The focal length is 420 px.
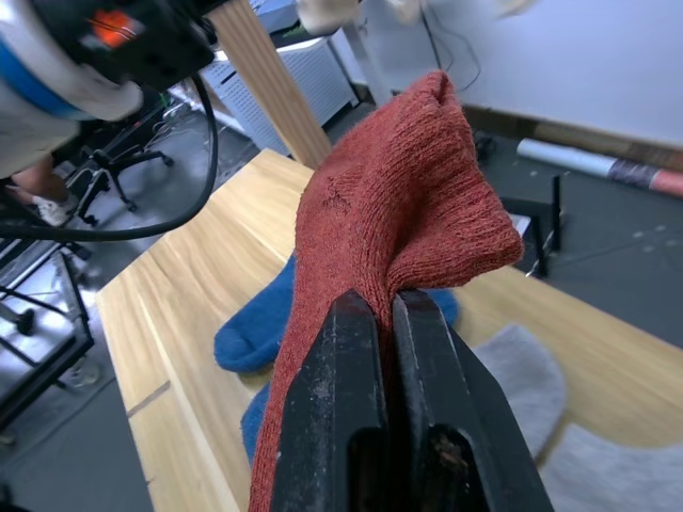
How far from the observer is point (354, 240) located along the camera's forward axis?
0.103 meters

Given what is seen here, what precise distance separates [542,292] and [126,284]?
0.463 metres

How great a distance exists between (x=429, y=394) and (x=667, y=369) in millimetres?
222

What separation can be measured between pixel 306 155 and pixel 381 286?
16.80 inches

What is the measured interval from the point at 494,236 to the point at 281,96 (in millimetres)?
406

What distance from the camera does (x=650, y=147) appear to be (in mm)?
996

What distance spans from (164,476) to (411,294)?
31.2cm

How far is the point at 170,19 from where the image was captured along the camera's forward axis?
0.463 ft

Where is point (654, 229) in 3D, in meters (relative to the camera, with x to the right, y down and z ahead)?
(0.711, -0.054, 0.933)

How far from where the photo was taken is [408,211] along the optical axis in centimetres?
10.3

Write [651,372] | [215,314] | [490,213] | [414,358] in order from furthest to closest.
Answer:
[215,314] → [651,372] → [490,213] → [414,358]

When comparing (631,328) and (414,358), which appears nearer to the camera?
(414,358)

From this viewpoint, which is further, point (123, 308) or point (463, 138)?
point (123, 308)

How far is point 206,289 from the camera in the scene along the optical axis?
420 mm

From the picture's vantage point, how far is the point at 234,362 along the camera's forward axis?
0.321 meters

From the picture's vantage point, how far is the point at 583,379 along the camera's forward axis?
0.228m

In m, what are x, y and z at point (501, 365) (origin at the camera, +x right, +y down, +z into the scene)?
(0.095, 0.066, 0.246)

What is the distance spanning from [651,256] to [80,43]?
3.552 ft

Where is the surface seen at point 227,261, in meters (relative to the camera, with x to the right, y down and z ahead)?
(-0.118, 0.008, 0.433)

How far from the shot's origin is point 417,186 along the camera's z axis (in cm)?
10.2

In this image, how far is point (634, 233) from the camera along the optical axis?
3.122ft

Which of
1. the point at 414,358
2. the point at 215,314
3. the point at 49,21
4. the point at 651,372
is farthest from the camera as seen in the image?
the point at 215,314

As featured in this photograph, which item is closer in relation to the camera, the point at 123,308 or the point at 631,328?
the point at 631,328
